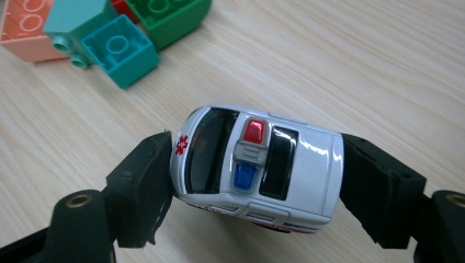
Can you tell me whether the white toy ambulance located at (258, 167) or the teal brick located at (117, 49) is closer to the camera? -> Should be the white toy ambulance.
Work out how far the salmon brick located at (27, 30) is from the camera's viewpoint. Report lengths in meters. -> The salmon brick located at (27, 30) sits about 0.148 meters away.
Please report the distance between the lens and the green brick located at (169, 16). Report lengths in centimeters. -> It's roughly 14.6 centimeters from the lens.
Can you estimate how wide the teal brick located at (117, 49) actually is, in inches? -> Just about 1.2 inches.
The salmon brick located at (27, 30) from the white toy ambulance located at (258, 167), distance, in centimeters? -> I get 17.4 centimeters.
